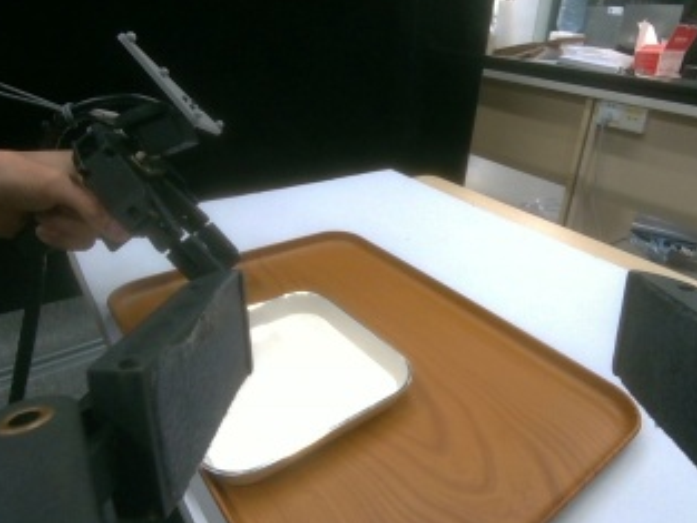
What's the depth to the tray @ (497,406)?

Approx. 337 mm.

